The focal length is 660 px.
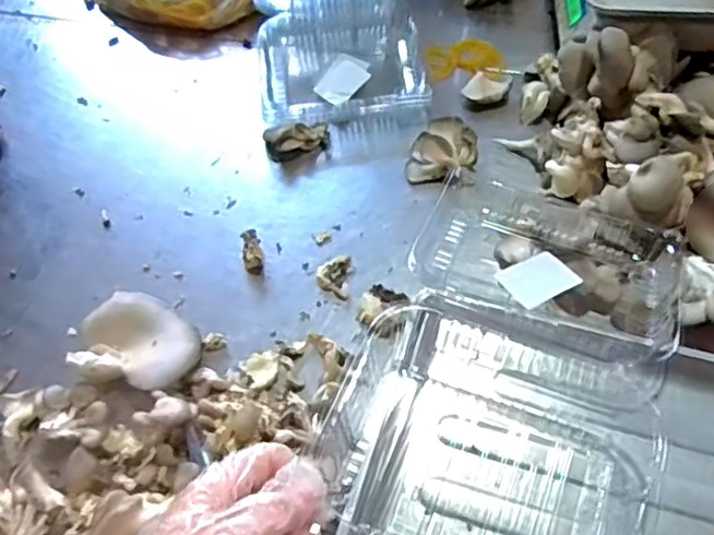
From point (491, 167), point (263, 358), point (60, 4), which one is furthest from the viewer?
point (60, 4)

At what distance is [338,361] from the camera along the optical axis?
23.37 inches

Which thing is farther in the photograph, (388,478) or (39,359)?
(39,359)

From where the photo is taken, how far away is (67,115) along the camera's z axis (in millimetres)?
786

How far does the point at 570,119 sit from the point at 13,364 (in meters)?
0.604

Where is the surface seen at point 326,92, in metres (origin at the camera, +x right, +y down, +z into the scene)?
(-0.034, -0.201, 0.751)

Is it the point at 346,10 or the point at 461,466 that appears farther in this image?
the point at 346,10

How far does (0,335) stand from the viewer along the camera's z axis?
653mm

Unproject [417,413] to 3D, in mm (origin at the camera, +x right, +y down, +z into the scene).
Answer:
(41, 97, 448)

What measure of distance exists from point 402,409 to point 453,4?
0.615 metres

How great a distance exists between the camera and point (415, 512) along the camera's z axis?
420 mm

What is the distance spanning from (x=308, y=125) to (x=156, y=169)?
0.177 meters

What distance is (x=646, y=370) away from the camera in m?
0.462

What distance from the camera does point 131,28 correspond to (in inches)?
34.01

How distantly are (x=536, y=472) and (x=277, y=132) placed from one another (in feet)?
1.471

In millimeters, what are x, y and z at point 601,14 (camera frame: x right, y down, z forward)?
(273, -283, 717)

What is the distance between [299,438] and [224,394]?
0.280ft

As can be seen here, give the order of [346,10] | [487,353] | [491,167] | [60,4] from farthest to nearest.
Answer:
[60,4], [346,10], [491,167], [487,353]

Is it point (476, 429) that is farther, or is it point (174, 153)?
point (174, 153)

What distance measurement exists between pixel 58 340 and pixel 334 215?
11.40 inches

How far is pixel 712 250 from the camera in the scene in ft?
2.053

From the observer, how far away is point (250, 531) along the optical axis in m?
0.322

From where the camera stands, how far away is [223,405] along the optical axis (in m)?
0.550
